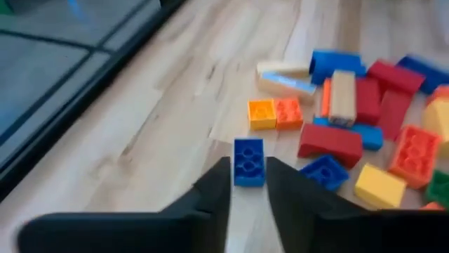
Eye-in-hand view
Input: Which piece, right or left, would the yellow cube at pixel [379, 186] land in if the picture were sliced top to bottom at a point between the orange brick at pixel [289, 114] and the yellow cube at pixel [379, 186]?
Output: Right
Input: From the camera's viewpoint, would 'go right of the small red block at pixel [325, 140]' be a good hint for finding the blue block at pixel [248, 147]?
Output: No
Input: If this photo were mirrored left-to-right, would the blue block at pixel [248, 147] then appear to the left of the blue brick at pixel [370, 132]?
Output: No
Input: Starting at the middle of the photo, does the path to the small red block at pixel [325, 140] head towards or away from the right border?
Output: Towards
